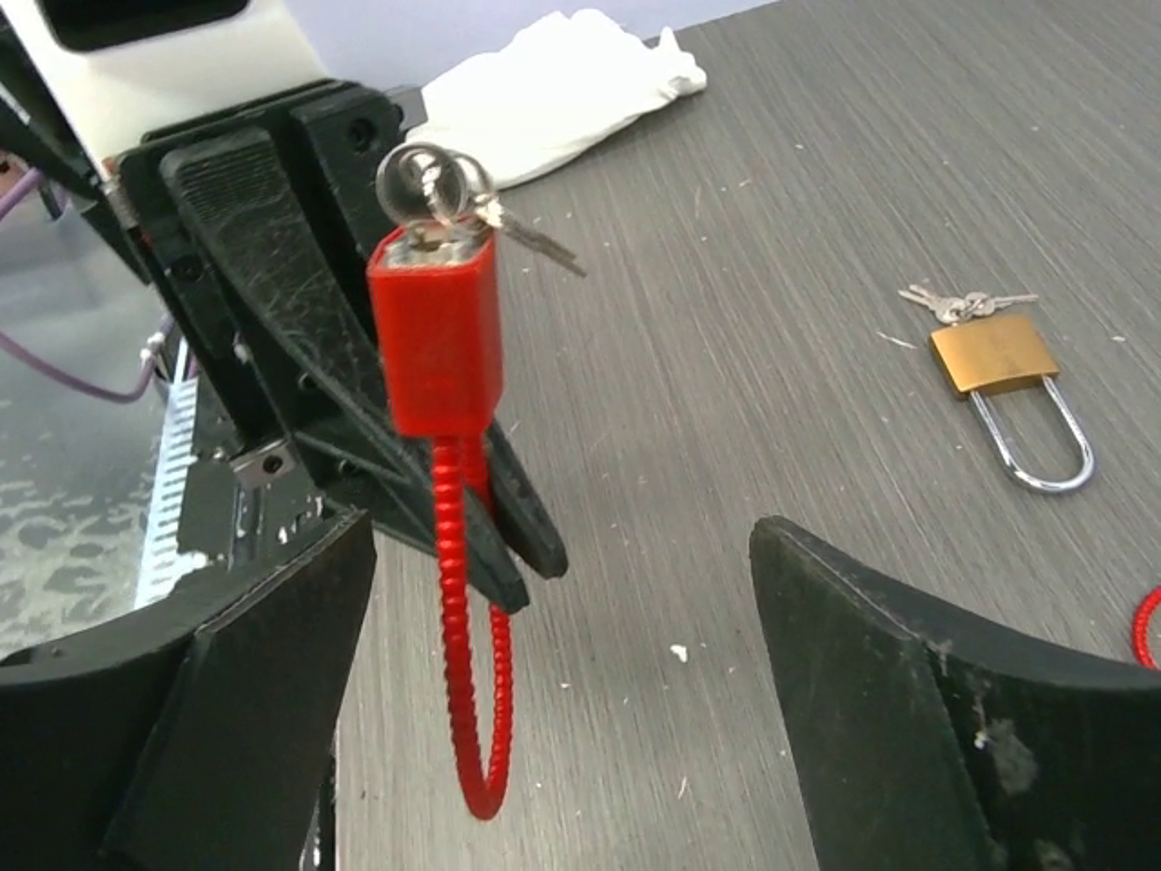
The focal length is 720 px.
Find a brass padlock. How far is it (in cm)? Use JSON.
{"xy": [993, 354], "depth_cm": 41.2}
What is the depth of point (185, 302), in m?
0.17
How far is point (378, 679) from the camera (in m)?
0.40
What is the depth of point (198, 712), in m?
0.08
